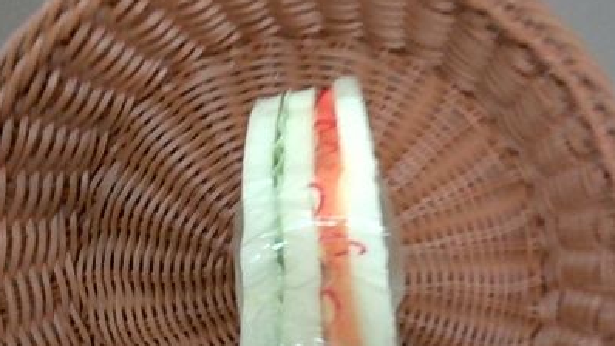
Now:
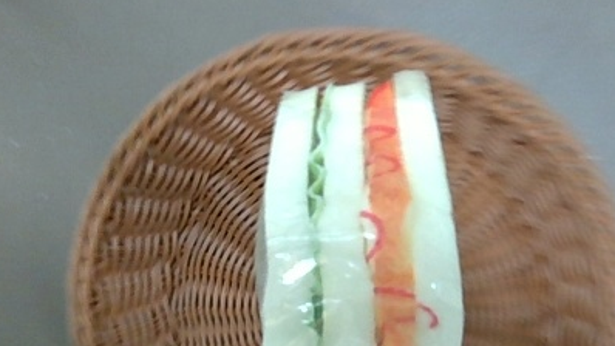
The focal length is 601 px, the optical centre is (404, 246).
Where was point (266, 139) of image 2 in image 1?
[210, 61]
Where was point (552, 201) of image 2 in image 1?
[561, 149]
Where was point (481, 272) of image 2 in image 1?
[467, 233]
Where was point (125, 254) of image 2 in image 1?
[16, 194]
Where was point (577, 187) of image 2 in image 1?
[596, 129]
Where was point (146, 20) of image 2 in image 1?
out of view
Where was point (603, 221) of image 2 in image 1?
out of view
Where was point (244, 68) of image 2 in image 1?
out of view
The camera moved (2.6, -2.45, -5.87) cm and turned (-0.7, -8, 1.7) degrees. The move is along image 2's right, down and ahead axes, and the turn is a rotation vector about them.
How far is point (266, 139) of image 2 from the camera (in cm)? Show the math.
Same point in image 1: (210, 61)
Lens distortion: small
Without the rotation = (210, 61) rotated by (0.7, 8, -1.7) degrees = (293, 64)
Disparity in y = 64 - 139 = -75 px
Pixels from centre = 64 - 246 = -182 px
Depth = (focal length * move down - pixels from centre * move ahead) / disparity = (601 * (-2.45) - (-182) * (-5.87)) / (-75) = (-1472.45 - 1068.34) / (-75) = -2540.79 / (-75) = 33.9 cm
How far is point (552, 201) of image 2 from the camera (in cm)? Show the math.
Same point in image 1: (561, 149)
Lens distortion: small
Without the rotation = (561, 149) rotated by (0.7, 8, -1.7) degrees = (652, 130)
Disparity in x = 652 - 552 = 100 px
Pixels from centre = 652 - 404 = 248 px
Depth = (focal length * move right - pixels from centre * move ahead) / disparity = (601 * 2.6 - 248 * (-5.87)) / 100 = (1562.6 - (-1455.76)) / 100 = 3018.36 / 100 = 30.2 cm
